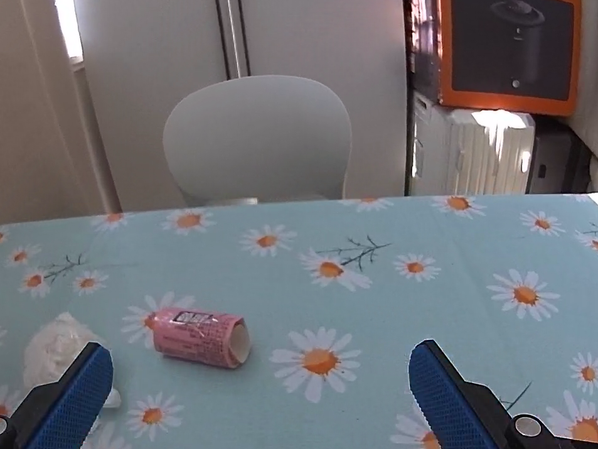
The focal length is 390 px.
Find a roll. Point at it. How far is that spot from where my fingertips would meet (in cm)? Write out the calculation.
Where the fingertips would meet: at (257, 347), depth ≈ 12.9 cm
Roll: at (199, 333), depth ≈ 24.9 cm
Forward = object depth − fingertip depth = 24.9 − 12.9 = 12.0 cm
Right of the fingertips ≈ -3.7 cm
Down from the fingertips ≈ 2.5 cm
Straight-line distance = √(forward² + right² + down²) = √(12.0² + (-3.7)² + 2.5²) = 12.8 cm
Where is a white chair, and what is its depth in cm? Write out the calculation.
Pixel: (258, 148)
Opposite edges: (162, 142), (351, 136)
Span in the image = √((351 − 162)² + (142 − 136)²) = 189 px
Actual span ≈ 40.3 cm
Distance = focal length × actual span / span in the image = 390 × 40.3 / 189 = 83.2 cm
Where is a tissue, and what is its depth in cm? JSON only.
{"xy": [57, 352], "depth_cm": 21.6}
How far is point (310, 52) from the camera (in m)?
1.01
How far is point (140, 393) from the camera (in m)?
0.24
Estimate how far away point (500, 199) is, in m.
0.39
